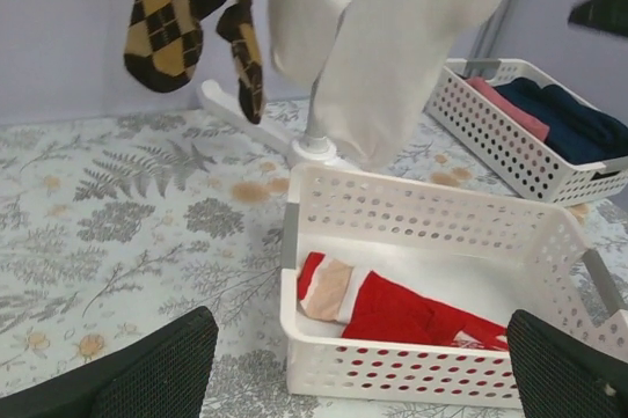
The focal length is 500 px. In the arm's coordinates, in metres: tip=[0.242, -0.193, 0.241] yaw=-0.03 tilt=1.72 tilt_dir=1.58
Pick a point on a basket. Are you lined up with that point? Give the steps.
Basket: pixel (482, 251)
Spot straight below the gripper: below the image
Error right in the image: about 0.182 m
Error up in the image: about 0.329 m
Image right, in the arm's axes = (cos(yaw), sin(yaw)) = (cos(-0.03), sin(-0.03)) = (1.000, -0.030)
Image up, in the arm's axes = (-sin(yaw), cos(yaw)) = (0.030, 1.000)
Move = error right * image right + error up * image up = 0.182 * (1.000, -0.030) + 0.329 * (0.030, 1.000) = (0.192, 0.324) m
New position = tip + move = (0.242, -0.193) + (0.192, 0.324) = (0.434, 0.131) m
Length of the move = sqrt(0.192^2 + 0.324^2) = 0.377 m
Lined up (within 0.02 m)? 0.377 >= 0.02, so no
